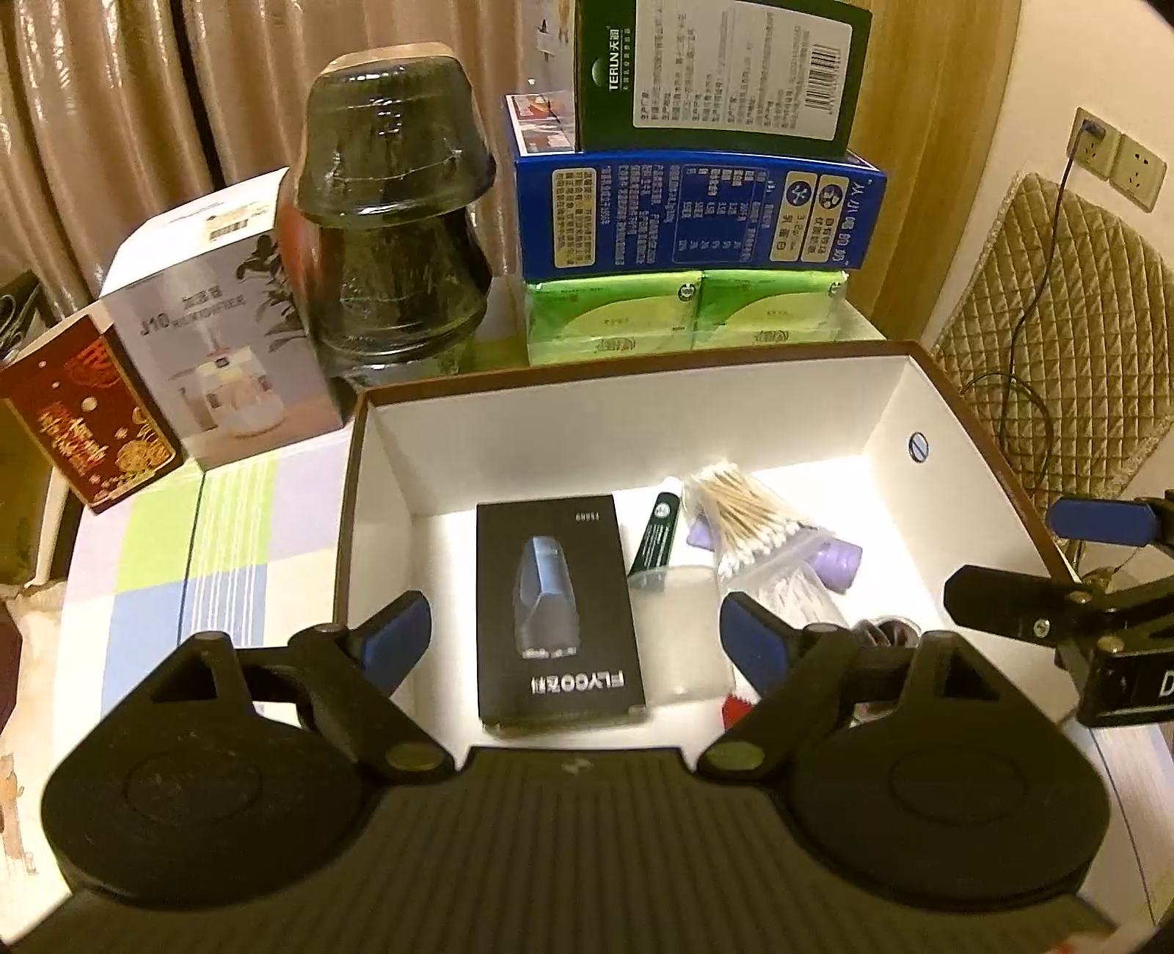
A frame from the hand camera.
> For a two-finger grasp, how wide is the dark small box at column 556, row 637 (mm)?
77 millimetres
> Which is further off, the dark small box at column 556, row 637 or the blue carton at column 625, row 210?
the blue carton
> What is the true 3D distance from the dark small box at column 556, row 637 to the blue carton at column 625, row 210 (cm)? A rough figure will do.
27 centimetres
